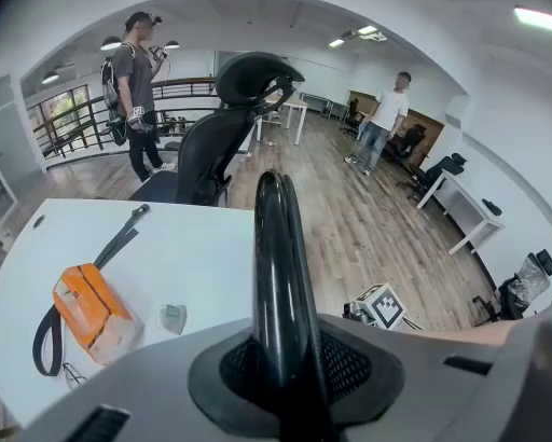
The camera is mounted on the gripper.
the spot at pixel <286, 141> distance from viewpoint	3.011 m
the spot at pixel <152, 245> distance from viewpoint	0.297 m
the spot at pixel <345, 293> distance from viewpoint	1.038 m
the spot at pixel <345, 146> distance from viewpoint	3.514 m
